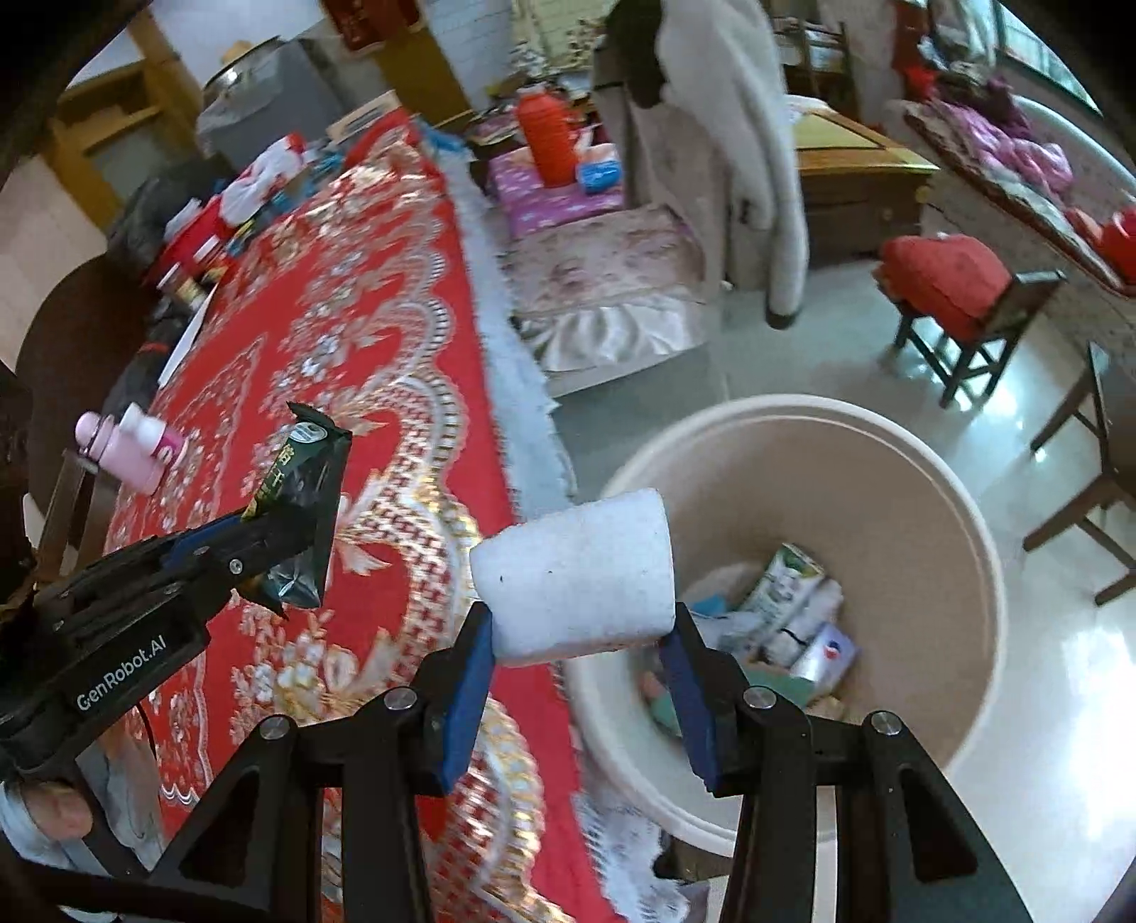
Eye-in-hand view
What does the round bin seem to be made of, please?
Plastic
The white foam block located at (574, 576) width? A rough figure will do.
5 centimetres
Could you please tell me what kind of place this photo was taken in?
A cluttered room in a home
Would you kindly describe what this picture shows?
A gripper holds a white, roughly cylindrical object near a round bin with items inside, beside a table with a patterned cloth, while another gripper at the left holds a dark packet.
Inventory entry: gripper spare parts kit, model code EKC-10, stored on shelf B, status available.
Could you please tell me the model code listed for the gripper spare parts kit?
EKC-10
